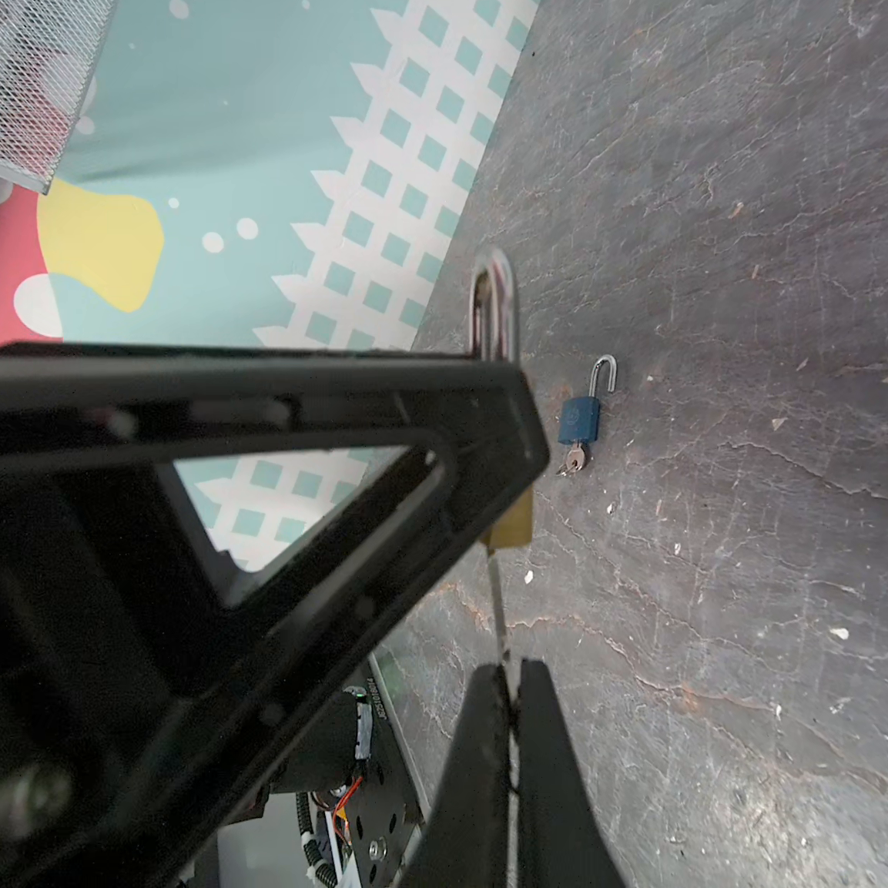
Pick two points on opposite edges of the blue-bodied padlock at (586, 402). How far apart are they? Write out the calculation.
Real size ~ 7.3 cm
Edge pixels: (561, 473), (605, 354)
Apparent size = sqrt((605 - 561)**2 + (473 - 354)**2) = 127 px
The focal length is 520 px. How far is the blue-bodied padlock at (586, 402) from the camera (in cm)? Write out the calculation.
Depth = focal length * real size / apparent size = 520 * 7.3 / 127 = 29.9 cm
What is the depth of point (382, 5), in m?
0.58
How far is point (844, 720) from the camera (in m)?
0.17
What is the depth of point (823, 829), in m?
0.16
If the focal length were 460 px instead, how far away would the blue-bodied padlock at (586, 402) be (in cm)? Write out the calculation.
Depth = focal length * real size / apparent size = 460 * 7.3 / 127 = 26.4 cm
